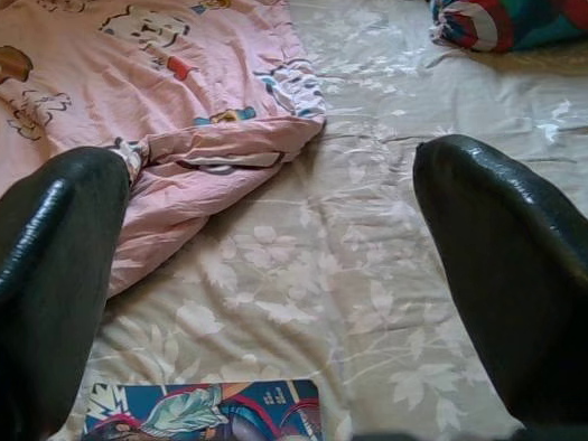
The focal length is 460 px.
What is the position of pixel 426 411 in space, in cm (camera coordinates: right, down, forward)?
(9.2, 13.3, 31.3)

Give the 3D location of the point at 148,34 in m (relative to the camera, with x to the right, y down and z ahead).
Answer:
(-0.222, -0.285, 0.664)

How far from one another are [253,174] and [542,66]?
1.657 feet

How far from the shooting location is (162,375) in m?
0.309

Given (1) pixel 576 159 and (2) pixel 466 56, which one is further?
(2) pixel 466 56

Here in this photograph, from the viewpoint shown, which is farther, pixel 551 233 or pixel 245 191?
pixel 245 191

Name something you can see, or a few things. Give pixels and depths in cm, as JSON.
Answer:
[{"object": "magazine", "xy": [207, 410], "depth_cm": 28.7}]

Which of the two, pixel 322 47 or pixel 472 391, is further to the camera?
pixel 322 47

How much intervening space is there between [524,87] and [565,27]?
0.136 meters

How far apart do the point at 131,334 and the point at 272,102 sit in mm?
336

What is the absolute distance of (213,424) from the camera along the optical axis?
28.1cm

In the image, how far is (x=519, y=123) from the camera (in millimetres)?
574

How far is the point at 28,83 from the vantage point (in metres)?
0.534

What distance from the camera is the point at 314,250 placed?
408 millimetres

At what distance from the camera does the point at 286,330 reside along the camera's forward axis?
34.4 centimetres

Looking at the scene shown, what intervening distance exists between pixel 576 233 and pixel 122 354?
31.6 centimetres

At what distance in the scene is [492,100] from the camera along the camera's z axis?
0.609 metres

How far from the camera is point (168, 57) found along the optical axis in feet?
1.989
